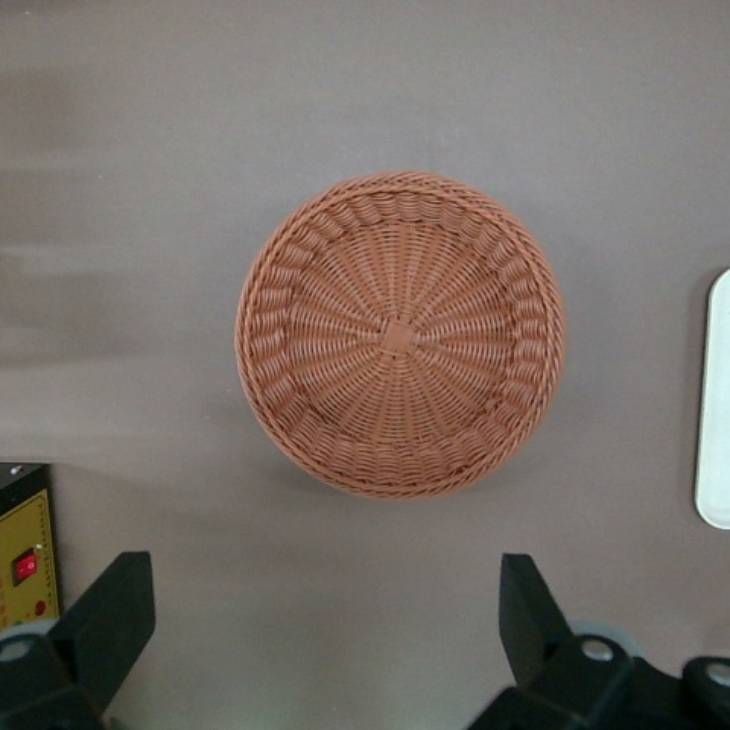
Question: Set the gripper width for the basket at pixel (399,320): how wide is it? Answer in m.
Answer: about 0.288m

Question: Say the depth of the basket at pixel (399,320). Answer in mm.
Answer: about 562mm

